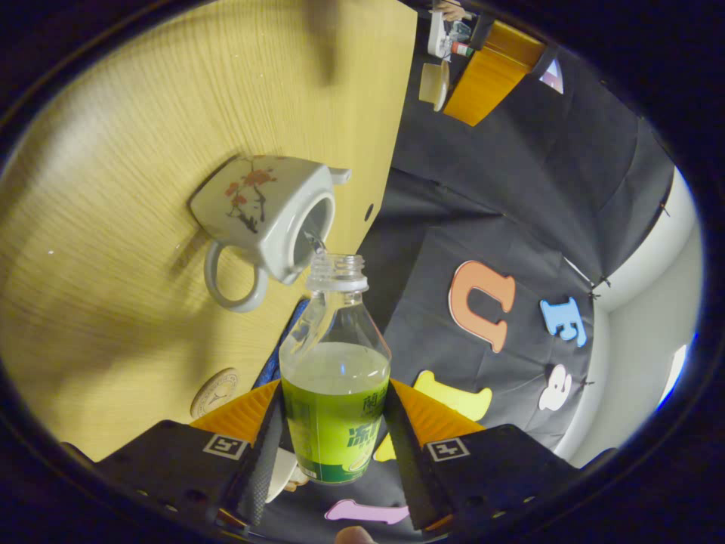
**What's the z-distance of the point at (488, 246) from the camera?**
960 millimeters.

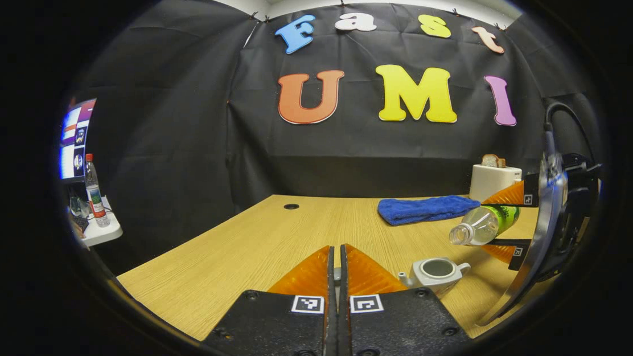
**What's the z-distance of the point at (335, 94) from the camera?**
678 millimeters.

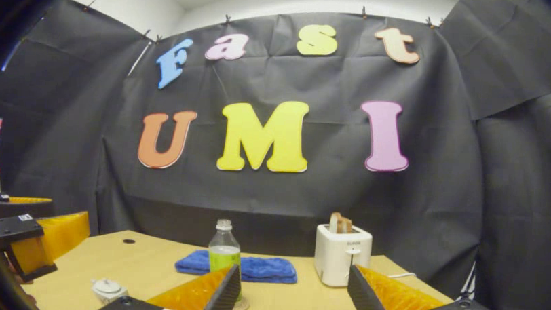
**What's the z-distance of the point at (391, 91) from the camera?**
778 millimeters.

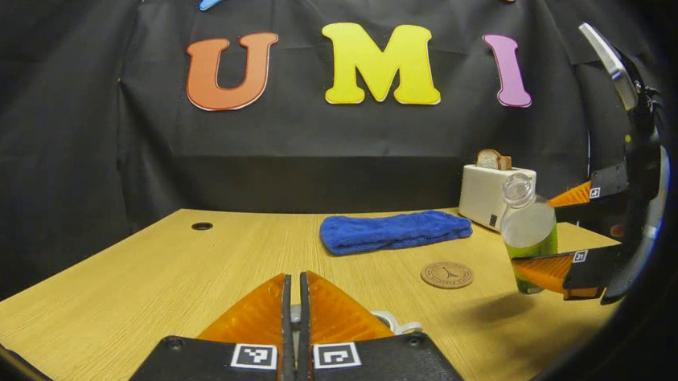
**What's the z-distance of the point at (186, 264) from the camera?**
368 millimeters.

